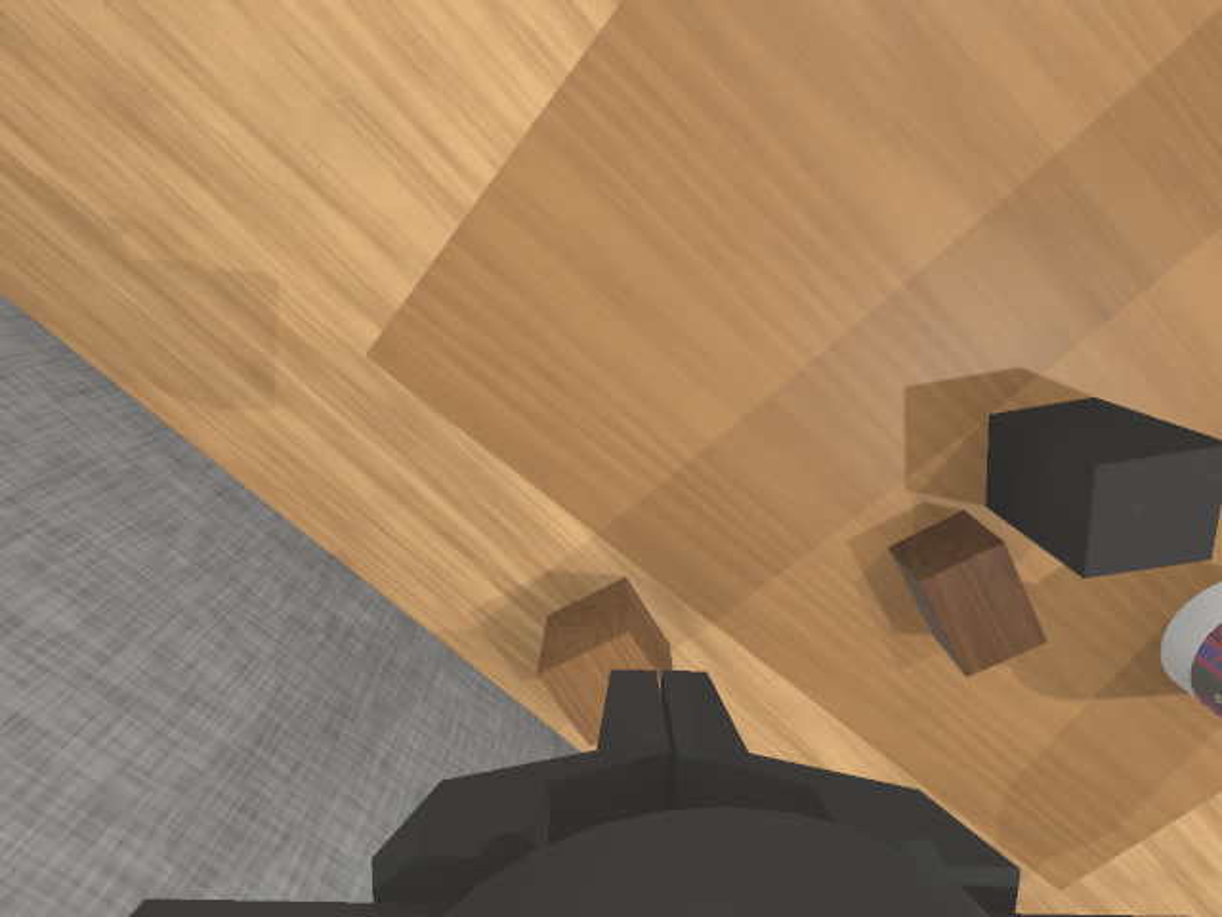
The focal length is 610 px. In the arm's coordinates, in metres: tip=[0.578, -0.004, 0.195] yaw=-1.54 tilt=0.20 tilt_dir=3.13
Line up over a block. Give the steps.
Block: at (596, 648)
Where the gripper would land: (632, 448)
Gap right in the image ~ -0.012 m
Gap up in the image ~ -0.065 m
Image right, in the arm's axes = (cos(yaw), sin(yaw)) = (cos(-1.54), sin(-1.54)) = (0.031, -1.000)
Image up, in the arm's axes = (-sin(yaw), cos(yaw)) = (1.000, 0.031)
Move = gap right * image right + gap up * image up = -0.012 * (0.031, -1.000) + (-0.065) * (1.000, 0.031) = (-0.065, 0.010) m
Goal = tip + move = (0.578, -0.004) + (-0.065, 0.010) = (0.513, 0.006) m
Distance to move = sqrt((-0.065)**2 + 0.010**2) = 0.066 m
Already lined up (within 0.02 m)? 0.066 >= 0.02, so no
